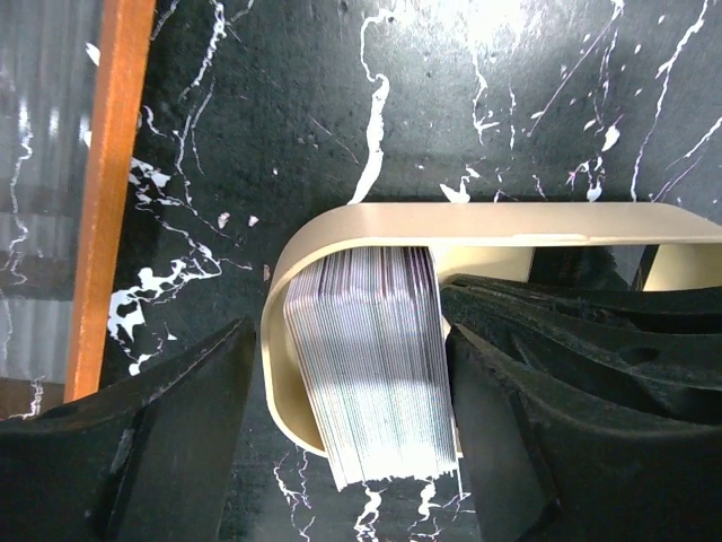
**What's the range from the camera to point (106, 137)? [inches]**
5.2in

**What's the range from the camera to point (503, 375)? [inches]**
3.7in

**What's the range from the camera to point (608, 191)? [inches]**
7.0in

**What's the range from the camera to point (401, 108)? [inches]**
6.3in

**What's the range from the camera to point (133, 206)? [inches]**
6.8in

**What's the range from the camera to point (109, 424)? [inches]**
2.5in

